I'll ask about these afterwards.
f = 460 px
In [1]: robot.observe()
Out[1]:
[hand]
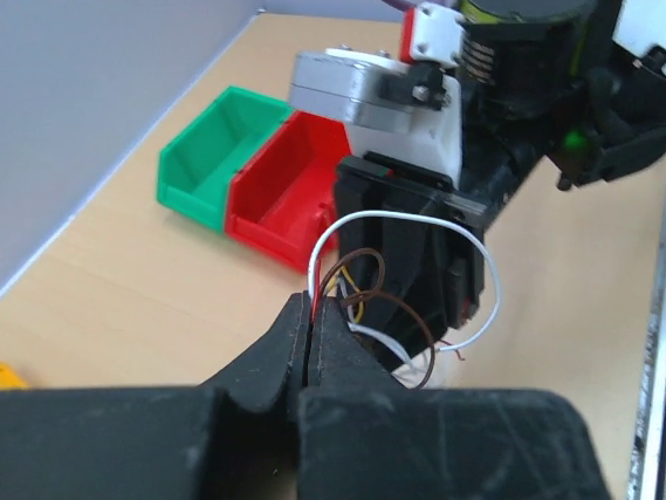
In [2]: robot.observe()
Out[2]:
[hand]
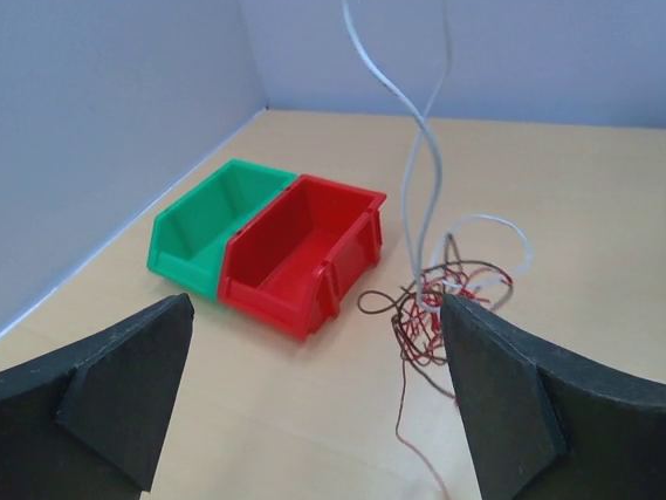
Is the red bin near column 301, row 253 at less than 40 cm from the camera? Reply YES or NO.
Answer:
NO
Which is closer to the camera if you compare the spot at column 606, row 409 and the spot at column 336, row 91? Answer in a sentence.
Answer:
The spot at column 606, row 409 is closest.
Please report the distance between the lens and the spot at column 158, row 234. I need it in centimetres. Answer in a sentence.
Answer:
The spot at column 158, row 234 sits about 54.4 cm away.
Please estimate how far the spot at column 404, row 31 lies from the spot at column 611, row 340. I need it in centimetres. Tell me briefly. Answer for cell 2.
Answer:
About 57.4 cm apart.
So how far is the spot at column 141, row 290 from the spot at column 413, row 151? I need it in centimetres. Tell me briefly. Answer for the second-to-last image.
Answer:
Just about 44.4 cm.
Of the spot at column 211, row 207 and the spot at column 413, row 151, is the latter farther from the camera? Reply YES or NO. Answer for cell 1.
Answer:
NO
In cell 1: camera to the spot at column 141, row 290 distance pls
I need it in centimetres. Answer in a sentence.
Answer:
That's 54.6 cm.
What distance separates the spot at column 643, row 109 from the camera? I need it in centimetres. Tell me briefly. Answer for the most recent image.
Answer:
Looks like 67.7 cm.
